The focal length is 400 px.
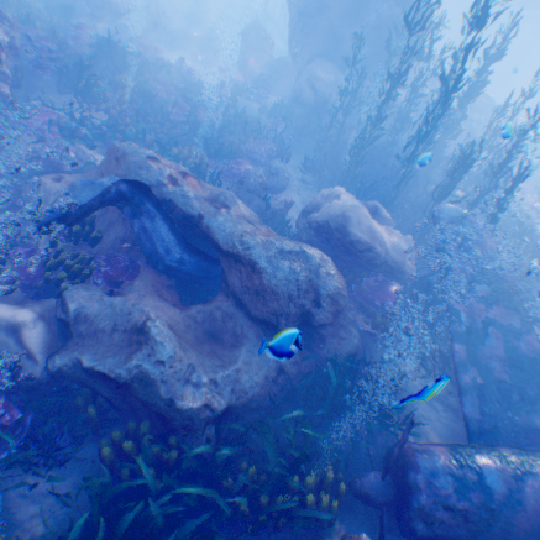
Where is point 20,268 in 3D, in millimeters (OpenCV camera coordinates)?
(-4776, -45, 7753)

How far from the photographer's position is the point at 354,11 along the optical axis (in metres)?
20.1

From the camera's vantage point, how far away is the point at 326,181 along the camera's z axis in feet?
49.4

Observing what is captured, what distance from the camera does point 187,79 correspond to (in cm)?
2110

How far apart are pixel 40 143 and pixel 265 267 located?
22.4 feet

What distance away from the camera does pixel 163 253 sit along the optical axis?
7.59 m

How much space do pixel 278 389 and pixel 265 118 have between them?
16669 millimetres

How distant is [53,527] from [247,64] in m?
25.0

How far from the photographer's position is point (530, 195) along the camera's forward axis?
81.2 feet

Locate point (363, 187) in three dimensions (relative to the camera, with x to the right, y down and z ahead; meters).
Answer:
(4.01, -3.55, 16.53)

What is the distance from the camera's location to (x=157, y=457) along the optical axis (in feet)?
20.1

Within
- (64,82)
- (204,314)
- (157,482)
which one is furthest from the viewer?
(64,82)

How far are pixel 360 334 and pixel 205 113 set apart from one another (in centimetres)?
1138

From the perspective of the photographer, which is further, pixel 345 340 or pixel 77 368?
pixel 345 340

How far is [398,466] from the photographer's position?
6.25 meters

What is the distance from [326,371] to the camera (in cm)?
779

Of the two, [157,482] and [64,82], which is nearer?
[157,482]

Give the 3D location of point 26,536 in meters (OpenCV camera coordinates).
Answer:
(-3.02, 3.31, 5.17)

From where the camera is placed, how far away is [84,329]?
22.5 ft

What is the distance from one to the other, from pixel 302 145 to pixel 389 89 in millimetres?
7008

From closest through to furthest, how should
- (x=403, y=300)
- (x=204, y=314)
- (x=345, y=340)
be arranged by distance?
1. (x=204, y=314)
2. (x=345, y=340)
3. (x=403, y=300)

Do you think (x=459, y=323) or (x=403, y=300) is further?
(x=403, y=300)

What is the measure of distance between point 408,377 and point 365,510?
2.84 meters
